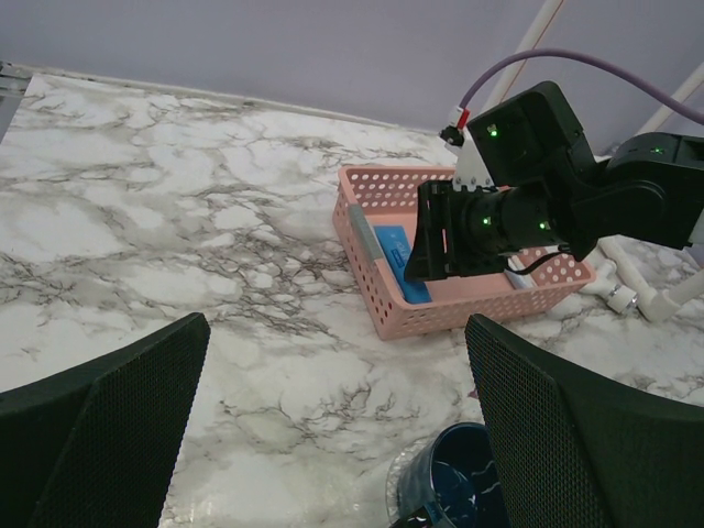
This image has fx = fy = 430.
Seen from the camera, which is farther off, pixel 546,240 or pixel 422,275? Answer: Farther: pixel 422,275
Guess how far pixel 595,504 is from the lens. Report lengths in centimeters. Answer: Maybe 7.1 centimeters.
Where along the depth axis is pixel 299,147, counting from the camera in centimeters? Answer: Somewhere near 65.9 centimeters.
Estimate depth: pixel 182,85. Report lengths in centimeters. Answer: That's 67.5 centimeters.
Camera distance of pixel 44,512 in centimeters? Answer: 7.3 centimeters.
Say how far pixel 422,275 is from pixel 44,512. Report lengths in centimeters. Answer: My estimate is 42.6 centimeters.
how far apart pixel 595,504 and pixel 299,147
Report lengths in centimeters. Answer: Just about 64.2 centimeters.
